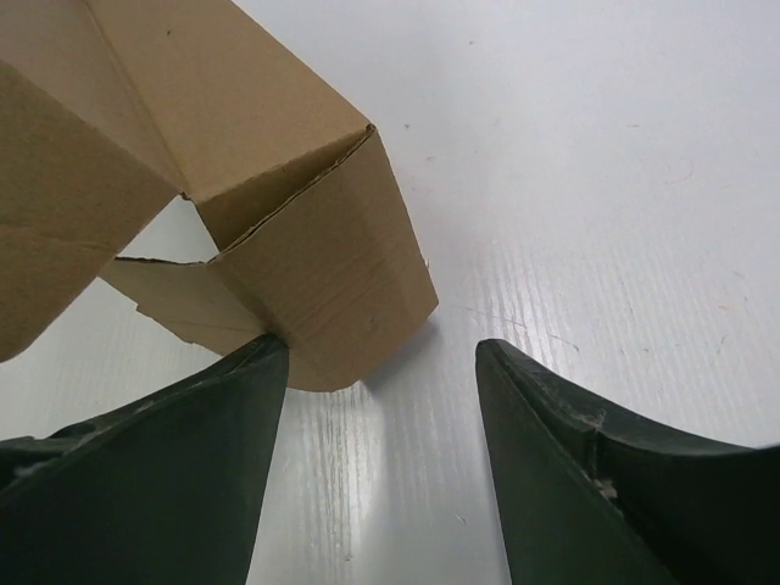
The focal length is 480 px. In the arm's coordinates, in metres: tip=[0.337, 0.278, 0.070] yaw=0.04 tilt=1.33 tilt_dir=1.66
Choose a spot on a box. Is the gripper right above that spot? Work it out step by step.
Box: at (141, 102)
Where the gripper would land: (412, 393)
Offset right in the image ≈ -0.053 m
Offset up in the image ≈ 0.054 m
Image right, in the arm's axes = (cos(yaw), sin(yaw)) = (cos(0.04), sin(0.04)) = (0.999, 0.040)
Image up, in the arm's axes = (-sin(yaw), cos(yaw)) = (-0.040, 0.999)
Move = offset right × image right + offset up × image up = -0.053 × (0.999, 0.040) + 0.054 × (-0.040, 0.999) = (-0.055, 0.052) m
Target = tip + move = (0.337, 0.278) + (-0.055, 0.052) = (0.282, 0.330) m
Distance to move = √((-0.055)² + 0.052²) = 0.076 m
Lined up (within 0.02 m)? 0.076 ≥ 0.02, so no
